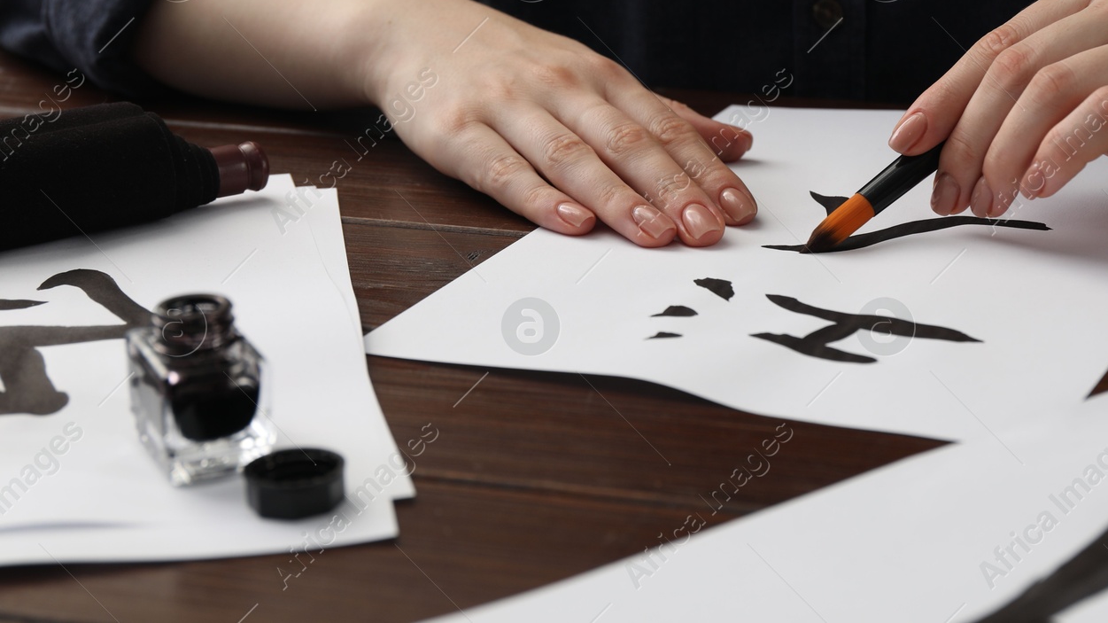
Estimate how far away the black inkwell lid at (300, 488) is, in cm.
92.8
